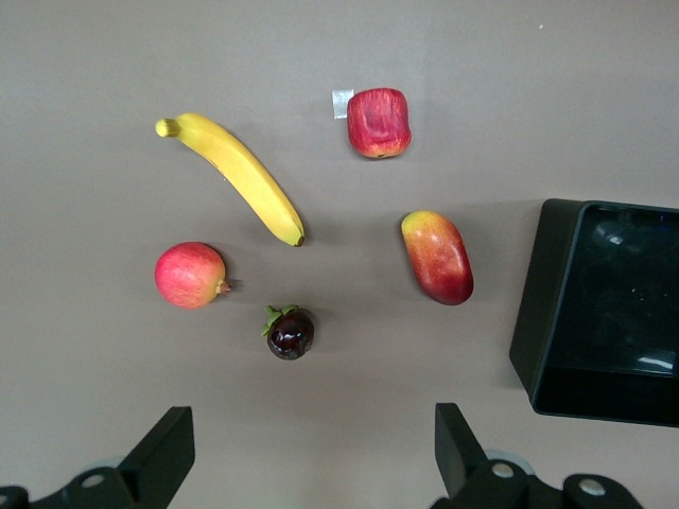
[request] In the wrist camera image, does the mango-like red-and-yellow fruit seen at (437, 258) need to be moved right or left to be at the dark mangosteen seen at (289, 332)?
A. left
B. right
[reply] A
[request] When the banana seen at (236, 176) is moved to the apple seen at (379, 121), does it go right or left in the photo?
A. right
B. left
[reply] A
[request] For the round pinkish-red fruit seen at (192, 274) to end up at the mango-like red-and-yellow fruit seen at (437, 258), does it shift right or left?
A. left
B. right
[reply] B
